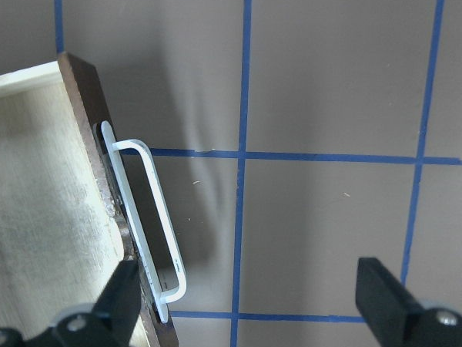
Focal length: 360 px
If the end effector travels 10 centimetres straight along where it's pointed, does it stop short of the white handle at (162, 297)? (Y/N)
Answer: Y
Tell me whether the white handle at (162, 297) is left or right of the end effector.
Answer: To reach the white handle at (162, 297), the hand has to go left.
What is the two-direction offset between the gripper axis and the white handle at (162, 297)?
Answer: The in-plane displacement from the gripper axis to the white handle at (162, 297) amounts to 7.7 centimetres left and 12.5 centimetres down.
